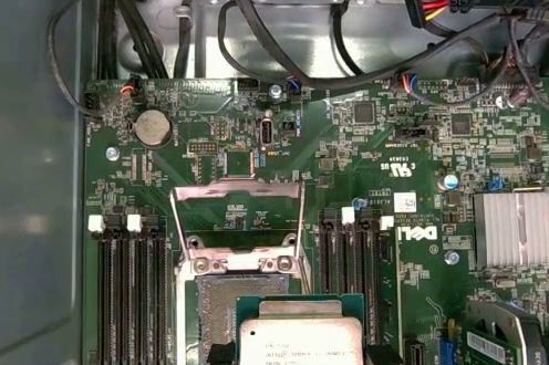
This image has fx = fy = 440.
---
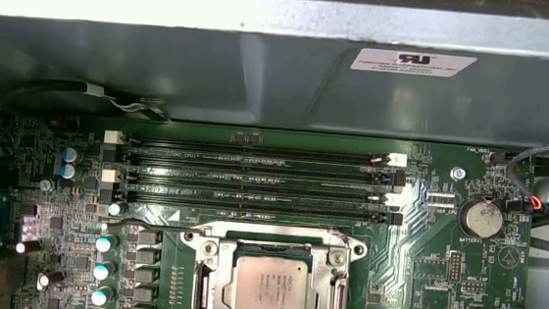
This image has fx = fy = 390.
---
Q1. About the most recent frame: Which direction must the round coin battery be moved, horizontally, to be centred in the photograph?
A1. left

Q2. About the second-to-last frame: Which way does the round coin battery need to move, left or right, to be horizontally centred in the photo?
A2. right

